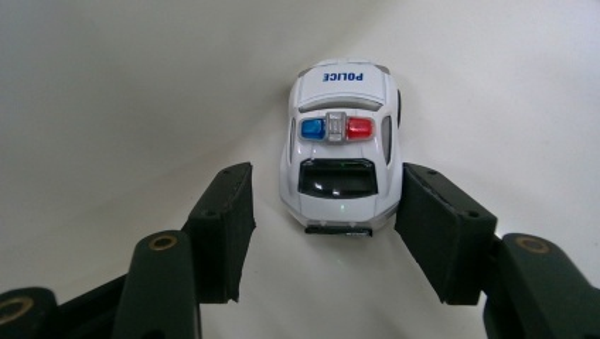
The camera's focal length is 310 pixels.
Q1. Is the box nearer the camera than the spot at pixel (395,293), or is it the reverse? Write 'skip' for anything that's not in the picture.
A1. skip

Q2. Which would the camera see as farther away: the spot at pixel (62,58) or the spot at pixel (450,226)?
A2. spot at pixel (62,58)

